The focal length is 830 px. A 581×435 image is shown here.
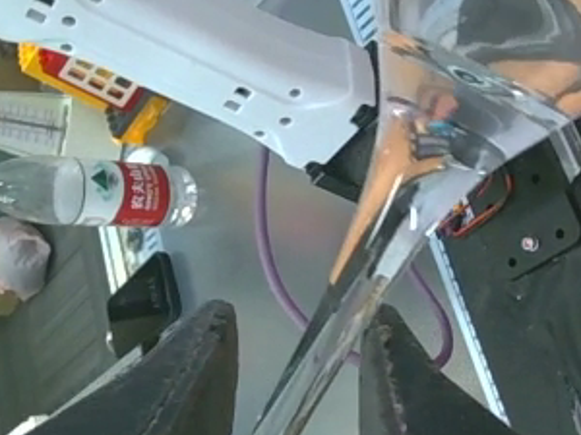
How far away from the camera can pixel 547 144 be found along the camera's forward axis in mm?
530

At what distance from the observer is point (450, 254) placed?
58.5cm

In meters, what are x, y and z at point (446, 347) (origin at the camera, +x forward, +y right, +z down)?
(0.586, 0.111, 0.092)

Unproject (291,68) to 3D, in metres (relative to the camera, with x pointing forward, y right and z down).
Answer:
(0.426, 0.001, -0.076)

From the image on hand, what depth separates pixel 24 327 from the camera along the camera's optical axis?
3.259 meters

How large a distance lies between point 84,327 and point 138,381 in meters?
2.862

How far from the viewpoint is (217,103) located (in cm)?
43.4

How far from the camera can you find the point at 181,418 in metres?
0.092

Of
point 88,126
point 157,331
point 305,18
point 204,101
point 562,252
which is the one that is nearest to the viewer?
point 204,101

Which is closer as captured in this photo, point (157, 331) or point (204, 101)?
point (204, 101)

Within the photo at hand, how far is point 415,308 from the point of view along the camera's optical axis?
610 mm

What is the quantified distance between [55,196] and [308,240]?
0.238 metres

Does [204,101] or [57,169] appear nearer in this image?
[204,101]

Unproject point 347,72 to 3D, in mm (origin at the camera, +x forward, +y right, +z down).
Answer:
(441, 31, -77)

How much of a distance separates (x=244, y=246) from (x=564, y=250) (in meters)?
0.341

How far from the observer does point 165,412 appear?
91 millimetres

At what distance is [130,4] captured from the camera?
0.390m

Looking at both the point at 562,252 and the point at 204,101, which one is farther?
the point at 562,252

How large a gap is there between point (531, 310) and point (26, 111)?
1.986 ft

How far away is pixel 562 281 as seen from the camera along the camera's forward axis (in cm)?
51.6

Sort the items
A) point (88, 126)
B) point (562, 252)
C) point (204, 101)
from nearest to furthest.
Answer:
point (204, 101) < point (562, 252) < point (88, 126)

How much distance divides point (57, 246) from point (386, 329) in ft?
10.059

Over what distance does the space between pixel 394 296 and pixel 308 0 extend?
274mm
